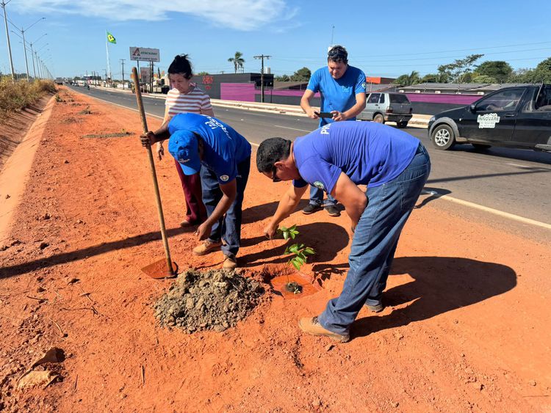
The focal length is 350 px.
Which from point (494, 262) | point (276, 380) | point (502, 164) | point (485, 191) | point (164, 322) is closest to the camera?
point (276, 380)

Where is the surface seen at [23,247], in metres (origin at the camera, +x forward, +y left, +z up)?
(3.79, 2.72, -0.44)

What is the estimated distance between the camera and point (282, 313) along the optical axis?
2.79 metres

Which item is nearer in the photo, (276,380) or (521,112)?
(276,380)

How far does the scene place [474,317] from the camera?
107 inches

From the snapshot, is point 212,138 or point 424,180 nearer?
point 424,180

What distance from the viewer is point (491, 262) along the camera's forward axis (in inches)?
137

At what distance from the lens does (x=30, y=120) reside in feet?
56.4

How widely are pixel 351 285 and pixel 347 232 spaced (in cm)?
194

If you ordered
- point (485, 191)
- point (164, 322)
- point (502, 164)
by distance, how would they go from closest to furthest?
1. point (164, 322)
2. point (485, 191)
3. point (502, 164)

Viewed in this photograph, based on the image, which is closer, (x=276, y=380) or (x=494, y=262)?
(x=276, y=380)

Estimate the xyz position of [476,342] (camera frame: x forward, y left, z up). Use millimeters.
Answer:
(2455, -1402, -948)

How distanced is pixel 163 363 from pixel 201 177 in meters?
1.70

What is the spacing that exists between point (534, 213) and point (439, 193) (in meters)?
1.30

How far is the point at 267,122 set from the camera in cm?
1770

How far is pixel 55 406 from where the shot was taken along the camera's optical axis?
2.02m

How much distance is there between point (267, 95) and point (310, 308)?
133ft

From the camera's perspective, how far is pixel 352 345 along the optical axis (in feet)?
8.05

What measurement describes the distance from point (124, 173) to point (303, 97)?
408 centimetres

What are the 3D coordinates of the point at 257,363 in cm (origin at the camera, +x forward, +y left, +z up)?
(229, 12, -102)

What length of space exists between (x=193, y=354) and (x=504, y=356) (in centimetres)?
207

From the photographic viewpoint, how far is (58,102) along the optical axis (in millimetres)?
27578

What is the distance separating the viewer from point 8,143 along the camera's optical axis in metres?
10.8
